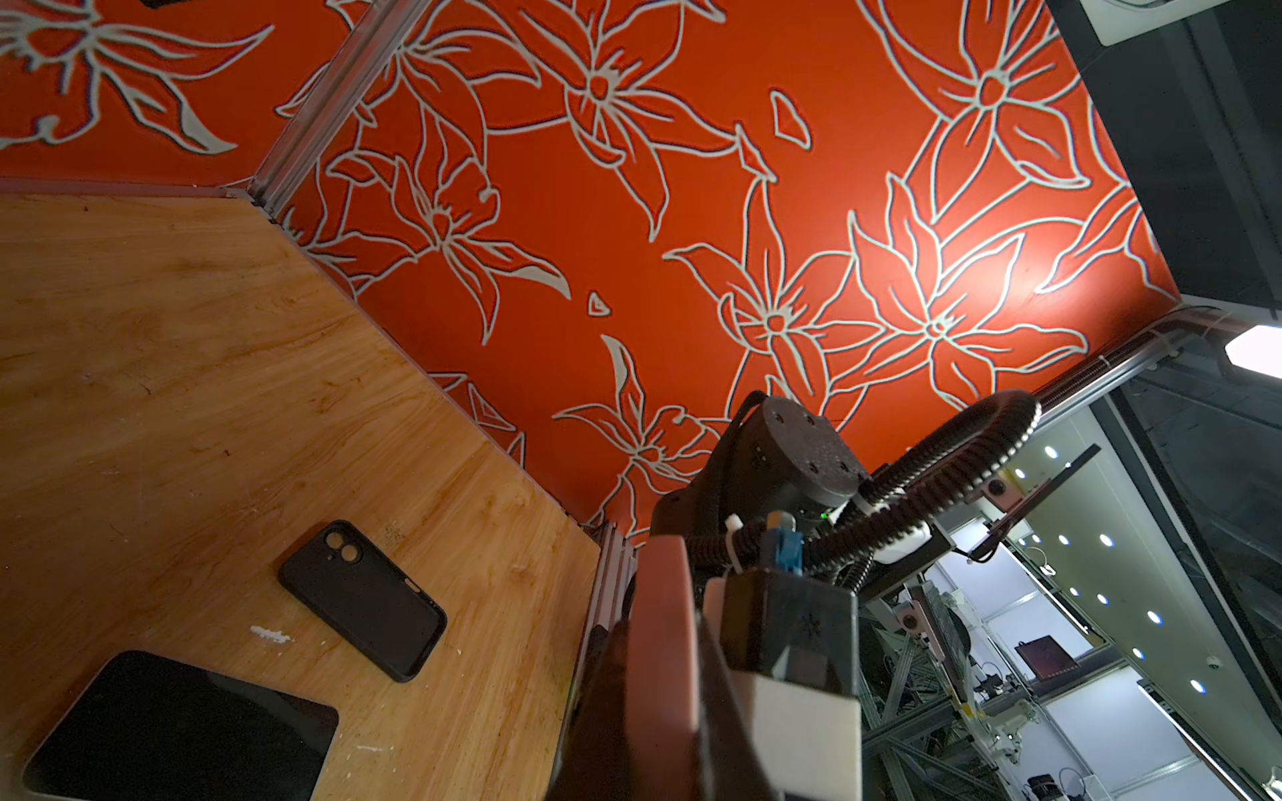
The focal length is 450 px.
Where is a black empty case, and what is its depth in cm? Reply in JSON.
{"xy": [361, 599], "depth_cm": 42.1}
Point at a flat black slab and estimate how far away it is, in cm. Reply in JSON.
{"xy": [180, 728], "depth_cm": 28.8}
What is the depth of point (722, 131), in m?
0.626
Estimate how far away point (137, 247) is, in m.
0.456
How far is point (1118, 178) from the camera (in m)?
0.616
